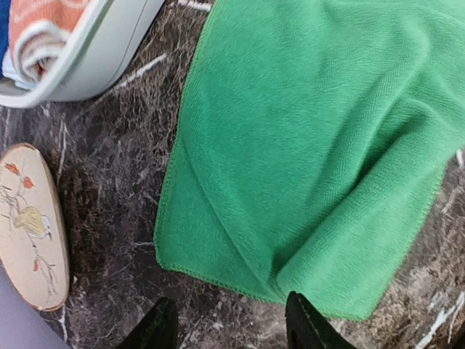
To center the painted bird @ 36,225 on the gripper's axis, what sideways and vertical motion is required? left 0.217 metres and down 0.054 metres
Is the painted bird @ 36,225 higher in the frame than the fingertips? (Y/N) Y
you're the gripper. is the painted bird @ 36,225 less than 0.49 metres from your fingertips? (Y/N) Y
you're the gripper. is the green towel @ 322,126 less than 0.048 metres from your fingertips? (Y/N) N
